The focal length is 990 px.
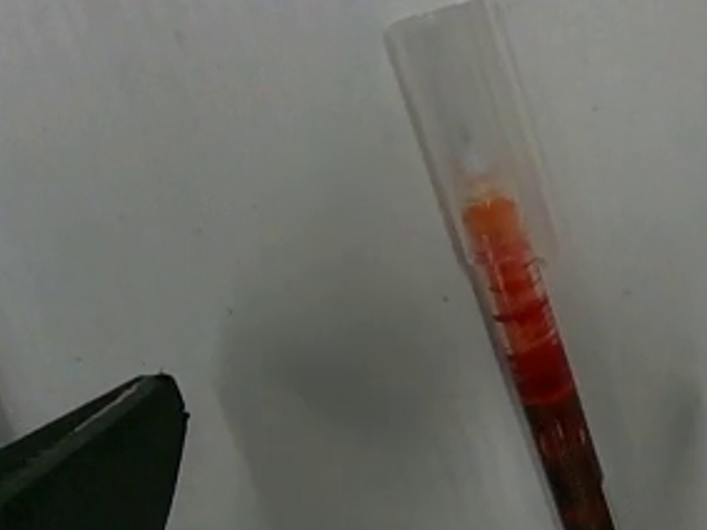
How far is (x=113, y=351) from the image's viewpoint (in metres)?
0.17

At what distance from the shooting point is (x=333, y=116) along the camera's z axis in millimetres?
156

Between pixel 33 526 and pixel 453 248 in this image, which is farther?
pixel 453 248

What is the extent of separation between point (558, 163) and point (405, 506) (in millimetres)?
66

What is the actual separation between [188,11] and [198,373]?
0.06 m

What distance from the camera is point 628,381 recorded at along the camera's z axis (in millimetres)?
168

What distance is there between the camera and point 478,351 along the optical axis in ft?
0.55

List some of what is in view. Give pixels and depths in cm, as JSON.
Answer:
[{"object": "orange pen", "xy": [543, 418], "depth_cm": 16.3}]

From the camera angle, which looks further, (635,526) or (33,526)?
(635,526)

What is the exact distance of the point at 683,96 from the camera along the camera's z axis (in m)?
0.15

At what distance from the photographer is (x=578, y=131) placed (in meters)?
0.15

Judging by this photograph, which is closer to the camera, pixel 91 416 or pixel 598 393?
pixel 91 416

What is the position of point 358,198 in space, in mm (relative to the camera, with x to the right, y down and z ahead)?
(1, -11, 159)

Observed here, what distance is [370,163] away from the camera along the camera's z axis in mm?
157

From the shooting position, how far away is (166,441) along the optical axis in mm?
149

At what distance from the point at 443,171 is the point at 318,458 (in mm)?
55

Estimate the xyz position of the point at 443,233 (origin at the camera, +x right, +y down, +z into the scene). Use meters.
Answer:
(0.015, -0.005, 0.160)
